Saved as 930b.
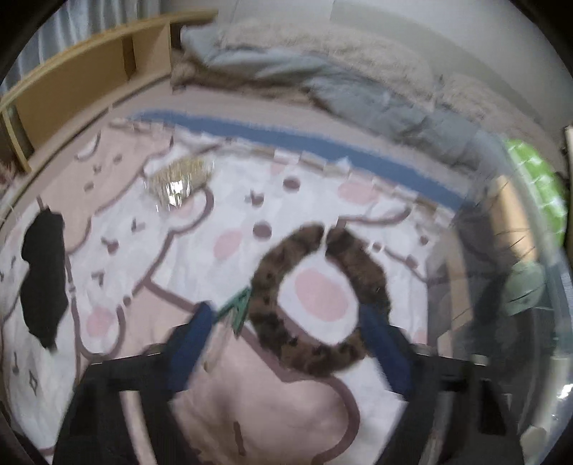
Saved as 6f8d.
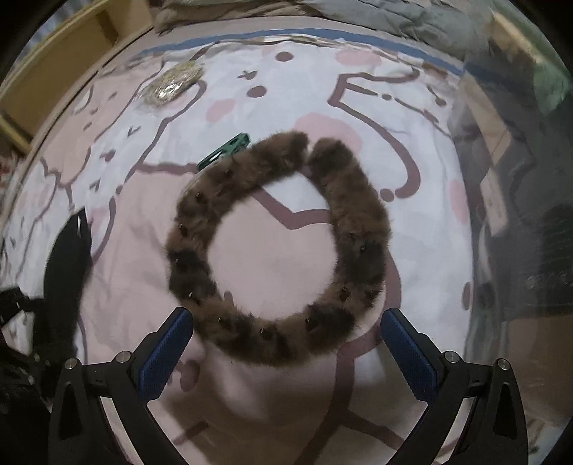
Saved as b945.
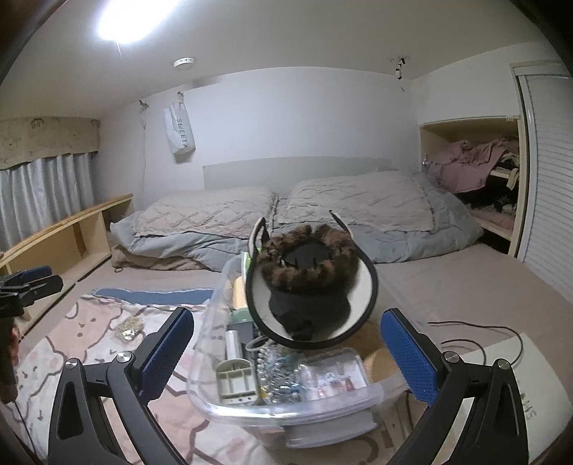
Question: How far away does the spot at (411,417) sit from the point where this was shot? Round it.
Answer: approximately 23 centimetres

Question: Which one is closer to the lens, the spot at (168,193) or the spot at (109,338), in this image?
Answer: the spot at (109,338)

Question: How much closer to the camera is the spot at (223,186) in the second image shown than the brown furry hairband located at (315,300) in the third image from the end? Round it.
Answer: 7 centimetres

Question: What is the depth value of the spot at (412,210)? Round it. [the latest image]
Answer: approximately 79 centimetres

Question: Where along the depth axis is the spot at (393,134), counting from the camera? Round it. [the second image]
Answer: approximately 17 centimetres

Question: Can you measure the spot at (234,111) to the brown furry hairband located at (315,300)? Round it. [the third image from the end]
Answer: approximately 44 centimetres

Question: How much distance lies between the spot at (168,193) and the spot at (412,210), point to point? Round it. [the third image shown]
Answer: approximately 124 centimetres

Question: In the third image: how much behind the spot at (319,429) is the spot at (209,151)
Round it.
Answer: approximately 90 centimetres

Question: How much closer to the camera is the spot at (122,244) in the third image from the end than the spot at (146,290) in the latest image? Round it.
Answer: 43 centimetres

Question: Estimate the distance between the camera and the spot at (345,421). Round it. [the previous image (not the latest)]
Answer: approximately 11 centimetres

